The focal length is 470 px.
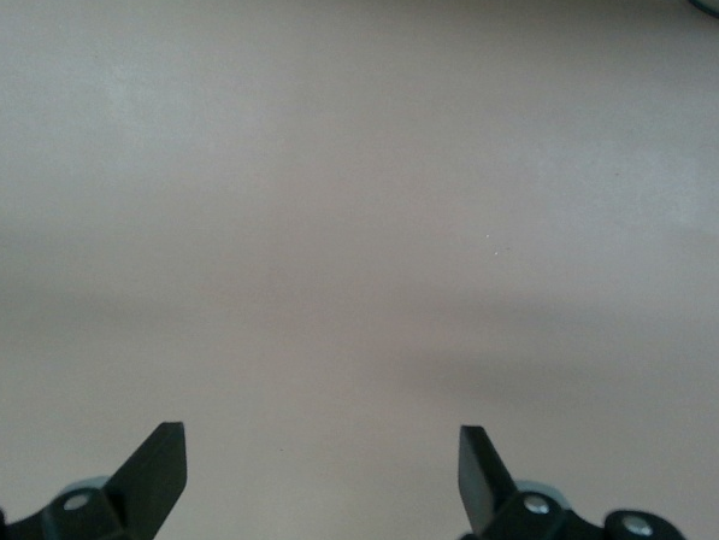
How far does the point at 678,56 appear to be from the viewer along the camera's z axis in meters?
0.518

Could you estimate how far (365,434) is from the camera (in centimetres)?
57.8

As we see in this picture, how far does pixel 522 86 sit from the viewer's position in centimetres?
51.8

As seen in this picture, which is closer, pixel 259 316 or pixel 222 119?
pixel 222 119

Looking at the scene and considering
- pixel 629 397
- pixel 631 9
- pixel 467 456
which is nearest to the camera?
pixel 467 456

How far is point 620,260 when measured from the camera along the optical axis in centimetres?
55.4

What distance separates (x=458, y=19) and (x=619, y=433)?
21.09 inches

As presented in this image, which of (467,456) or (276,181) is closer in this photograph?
(467,456)

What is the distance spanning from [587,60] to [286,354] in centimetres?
48.1

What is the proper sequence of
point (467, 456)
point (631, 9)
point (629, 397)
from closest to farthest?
1. point (467, 456)
2. point (631, 9)
3. point (629, 397)

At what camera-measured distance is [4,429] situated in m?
0.560

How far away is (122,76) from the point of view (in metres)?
0.501

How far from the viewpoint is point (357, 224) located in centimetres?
53.7

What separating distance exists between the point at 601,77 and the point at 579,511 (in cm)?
53.6

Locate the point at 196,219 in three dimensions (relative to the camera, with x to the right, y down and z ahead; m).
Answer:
(-0.186, -0.057, 0.529)

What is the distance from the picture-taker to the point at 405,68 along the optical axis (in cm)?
51.1

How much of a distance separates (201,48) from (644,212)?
0.538 meters

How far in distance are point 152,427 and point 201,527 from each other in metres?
0.148

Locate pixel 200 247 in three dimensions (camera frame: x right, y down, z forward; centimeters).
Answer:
(-18.3, -2.6, 53.5)

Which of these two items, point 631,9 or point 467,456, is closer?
point 467,456

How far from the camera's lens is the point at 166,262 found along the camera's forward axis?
536 mm

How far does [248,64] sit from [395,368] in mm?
386

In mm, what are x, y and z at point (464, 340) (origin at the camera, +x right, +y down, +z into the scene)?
(126, 85, 563)
